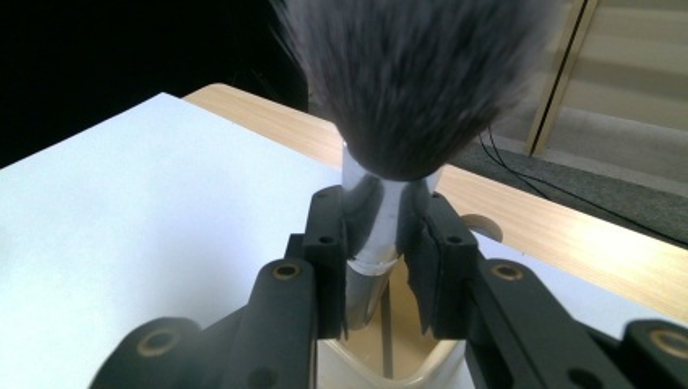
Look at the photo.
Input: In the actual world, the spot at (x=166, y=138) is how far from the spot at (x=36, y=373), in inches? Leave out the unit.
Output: 12.2
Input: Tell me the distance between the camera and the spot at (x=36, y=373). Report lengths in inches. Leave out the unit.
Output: 10.3
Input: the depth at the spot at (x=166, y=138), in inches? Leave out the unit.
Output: 19.2
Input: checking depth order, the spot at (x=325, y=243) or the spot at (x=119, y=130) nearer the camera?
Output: spot at (x=325, y=243)
